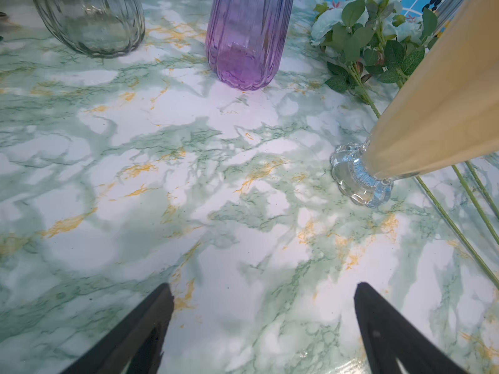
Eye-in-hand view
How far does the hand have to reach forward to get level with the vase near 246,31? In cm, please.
Approximately 23.6 centimeters.

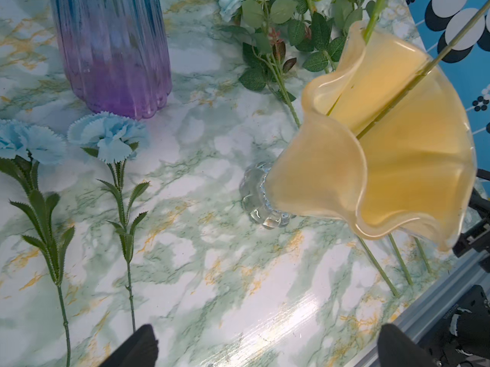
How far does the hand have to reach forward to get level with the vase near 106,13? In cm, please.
Approximately 18.7 centimeters.

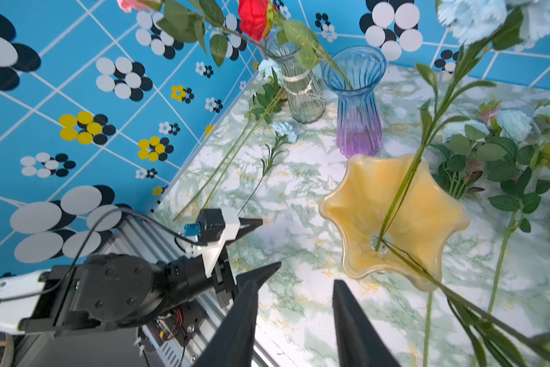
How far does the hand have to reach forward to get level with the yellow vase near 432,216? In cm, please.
Approximately 13.9 centimeters.

